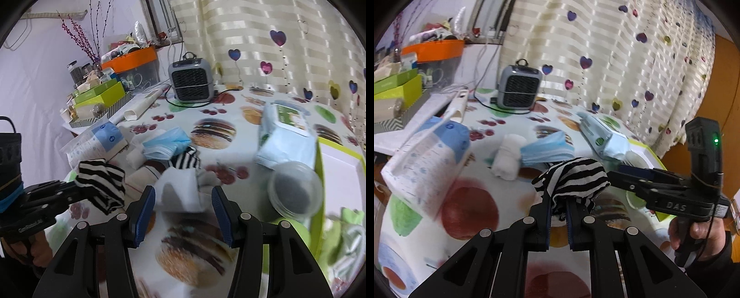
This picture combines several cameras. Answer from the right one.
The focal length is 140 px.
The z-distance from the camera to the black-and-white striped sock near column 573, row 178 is 4.1 inches.
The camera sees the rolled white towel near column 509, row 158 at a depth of 8.4 inches.
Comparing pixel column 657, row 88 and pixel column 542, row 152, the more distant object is pixel column 657, row 88.
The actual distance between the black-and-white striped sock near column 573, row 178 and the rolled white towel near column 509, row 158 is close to 5.5 inches.
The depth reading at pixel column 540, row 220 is 3.2 inches.
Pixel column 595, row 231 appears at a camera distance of 2.6 inches.
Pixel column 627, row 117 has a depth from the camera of 27.8 inches.
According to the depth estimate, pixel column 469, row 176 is 7.4 inches from the camera.
